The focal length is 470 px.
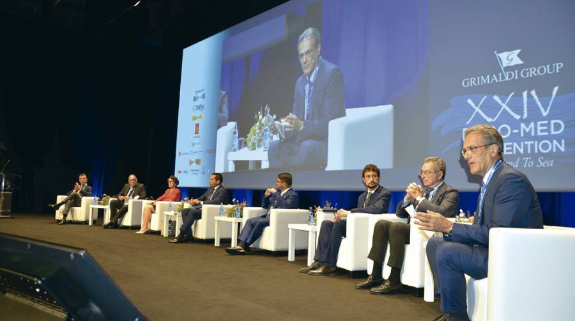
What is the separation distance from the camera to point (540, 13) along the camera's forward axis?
372 cm

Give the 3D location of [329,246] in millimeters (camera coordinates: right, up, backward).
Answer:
(379, -766, -4188)

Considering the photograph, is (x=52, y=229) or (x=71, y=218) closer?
(x=52, y=229)

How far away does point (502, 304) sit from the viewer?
6.29ft

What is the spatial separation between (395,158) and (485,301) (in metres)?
2.65

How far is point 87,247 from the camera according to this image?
5.43 m

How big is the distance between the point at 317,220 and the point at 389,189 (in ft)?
2.81

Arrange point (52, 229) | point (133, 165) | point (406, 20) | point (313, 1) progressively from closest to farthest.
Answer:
1. point (406, 20)
2. point (313, 1)
3. point (52, 229)
4. point (133, 165)

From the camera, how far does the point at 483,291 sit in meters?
2.25

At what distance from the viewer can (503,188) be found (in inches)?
84.4

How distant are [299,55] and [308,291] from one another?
366 cm

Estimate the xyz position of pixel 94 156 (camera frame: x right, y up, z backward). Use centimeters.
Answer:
(-481, 10, -1173)

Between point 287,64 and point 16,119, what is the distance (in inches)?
313

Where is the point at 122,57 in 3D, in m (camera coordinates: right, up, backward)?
(-3.98, 2.48, -11.38)

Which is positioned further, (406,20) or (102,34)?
(102,34)

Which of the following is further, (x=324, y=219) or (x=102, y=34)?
(x=102, y=34)

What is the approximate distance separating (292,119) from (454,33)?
242cm

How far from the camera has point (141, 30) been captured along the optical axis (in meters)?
9.34

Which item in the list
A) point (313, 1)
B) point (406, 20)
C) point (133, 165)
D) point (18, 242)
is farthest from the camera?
point (133, 165)

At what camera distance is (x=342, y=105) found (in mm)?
5473

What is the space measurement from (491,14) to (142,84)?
8.98 meters

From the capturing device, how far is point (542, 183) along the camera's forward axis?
3635mm

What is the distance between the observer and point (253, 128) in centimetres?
685
